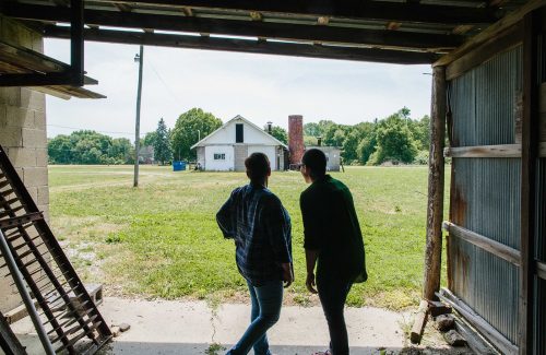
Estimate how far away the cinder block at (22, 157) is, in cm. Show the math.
Opposite edges: (6, 153), (34, 153)
Actual size ≈ 34.8 cm
Size in the image = 34 − 6 = 28 px
Focal length ≈ 410 px
Distance = focal length × actual size / size in the image = 410 × 34.8 / 28 = 509.6 cm
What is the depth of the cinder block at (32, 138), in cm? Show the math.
Opposite edges: (22, 138), (46, 138)
Actual size ≈ 32.1 cm
Size in the image = 46 − 22 = 24 px
Distance = focal length × actual size / size in the image = 410 × 32.1 / 24 = 548.4 cm
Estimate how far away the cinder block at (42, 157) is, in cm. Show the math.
Opposite edges: (41, 147), (41, 167)
Actual size ≈ 25.9 cm
Size in the image = 167 − 147 = 20 px
Distance = focal length × actual size / size in the image = 410 × 25.9 / 20 = 531.0 cm
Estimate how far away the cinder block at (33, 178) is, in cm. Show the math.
Opposite edges: (22, 176), (48, 176)
Actual size ≈ 33.6 cm
Size in the image = 48 − 22 = 26 px
Distance = focal length × actual size / size in the image = 410 × 33.6 / 26 = 529.8 cm
